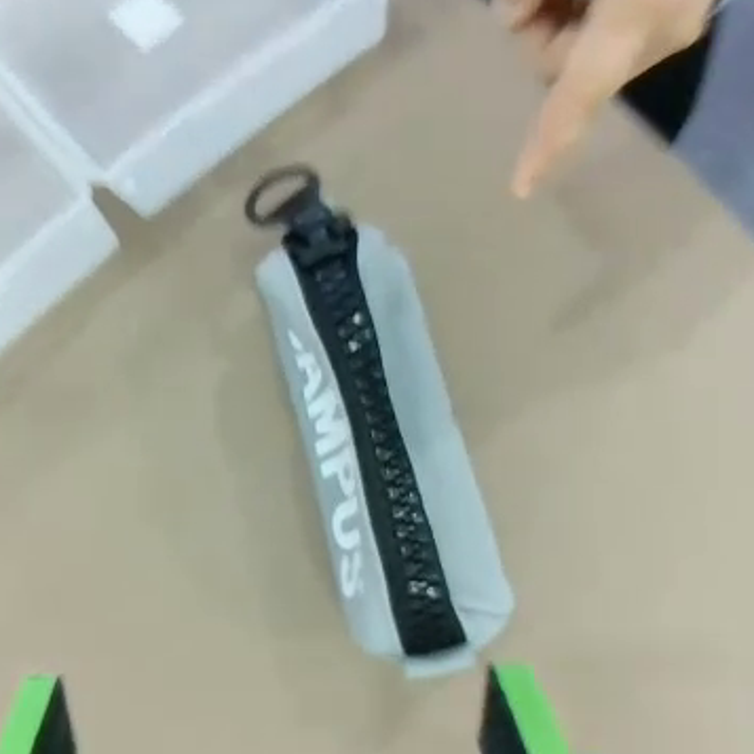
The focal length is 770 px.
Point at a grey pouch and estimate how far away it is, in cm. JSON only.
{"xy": [425, 592], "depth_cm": 30.4}
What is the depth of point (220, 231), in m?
0.432
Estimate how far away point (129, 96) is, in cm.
45.5
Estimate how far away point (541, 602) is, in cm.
37.5
